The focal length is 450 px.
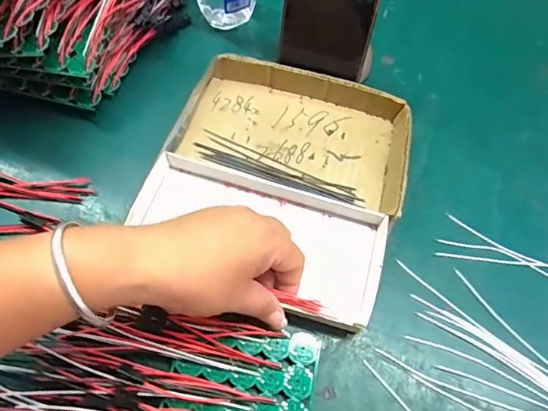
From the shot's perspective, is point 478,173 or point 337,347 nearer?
point 337,347

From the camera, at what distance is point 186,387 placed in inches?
11.42

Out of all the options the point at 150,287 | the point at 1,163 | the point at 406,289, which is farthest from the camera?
the point at 1,163

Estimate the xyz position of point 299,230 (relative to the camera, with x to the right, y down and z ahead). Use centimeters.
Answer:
(2.1, 2.1, 36.2)

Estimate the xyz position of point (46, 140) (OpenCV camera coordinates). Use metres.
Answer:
(-0.202, -0.057, 0.396)

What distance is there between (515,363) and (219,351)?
0.212m

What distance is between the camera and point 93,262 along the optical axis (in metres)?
0.225

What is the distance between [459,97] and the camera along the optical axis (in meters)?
0.428

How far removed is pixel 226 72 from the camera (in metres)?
0.406

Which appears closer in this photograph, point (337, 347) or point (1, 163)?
point (337, 347)

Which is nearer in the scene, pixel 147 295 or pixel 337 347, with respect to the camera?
pixel 147 295

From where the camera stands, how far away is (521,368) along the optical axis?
321 millimetres

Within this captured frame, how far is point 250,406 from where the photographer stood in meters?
0.293

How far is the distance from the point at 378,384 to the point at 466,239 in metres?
0.138

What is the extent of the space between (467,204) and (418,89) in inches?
4.89

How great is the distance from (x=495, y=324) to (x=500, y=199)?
0.366 feet

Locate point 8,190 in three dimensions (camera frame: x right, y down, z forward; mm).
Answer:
(-213, -12, 359)

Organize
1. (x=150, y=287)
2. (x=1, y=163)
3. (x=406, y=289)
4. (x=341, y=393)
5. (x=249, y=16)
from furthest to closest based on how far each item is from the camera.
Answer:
(x=249, y=16), (x=1, y=163), (x=406, y=289), (x=341, y=393), (x=150, y=287)

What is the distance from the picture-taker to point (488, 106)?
42.6 centimetres

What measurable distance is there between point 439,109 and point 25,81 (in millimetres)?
373

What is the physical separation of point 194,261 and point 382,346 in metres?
0.162

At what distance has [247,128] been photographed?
0.393 metres

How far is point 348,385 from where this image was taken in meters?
0.311
